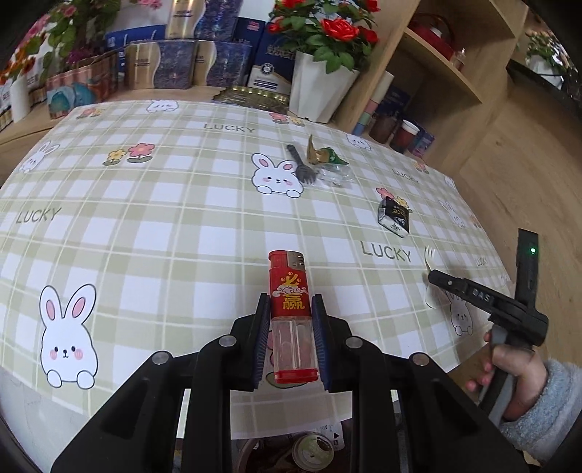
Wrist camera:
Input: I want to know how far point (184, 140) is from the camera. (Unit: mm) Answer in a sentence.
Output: The estimated depth of point (184, 140) from the camera is 296 mm.
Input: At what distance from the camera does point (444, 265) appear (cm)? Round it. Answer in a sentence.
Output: Seen from the camera, point (444, 265) lies at a depth of 31 cm.
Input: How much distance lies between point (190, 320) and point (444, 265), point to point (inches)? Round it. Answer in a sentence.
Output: distance from point (190, 320) to point (444, 265) is roughly 15 in
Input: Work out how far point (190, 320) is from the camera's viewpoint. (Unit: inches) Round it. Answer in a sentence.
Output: From the viewpoint of this photo, point (190, 320) is 6 in away.
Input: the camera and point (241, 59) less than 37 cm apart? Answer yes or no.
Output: No.
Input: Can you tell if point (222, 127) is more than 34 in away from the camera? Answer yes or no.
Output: No.
